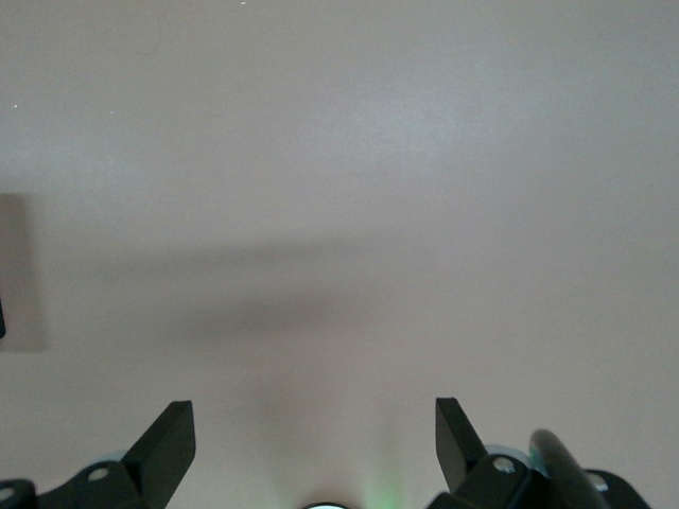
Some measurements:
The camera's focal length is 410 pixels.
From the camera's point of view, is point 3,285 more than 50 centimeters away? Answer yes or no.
yes
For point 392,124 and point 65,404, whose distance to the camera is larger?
Probably point 65,404.
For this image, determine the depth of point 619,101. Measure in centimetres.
55.9 centimeters or so.
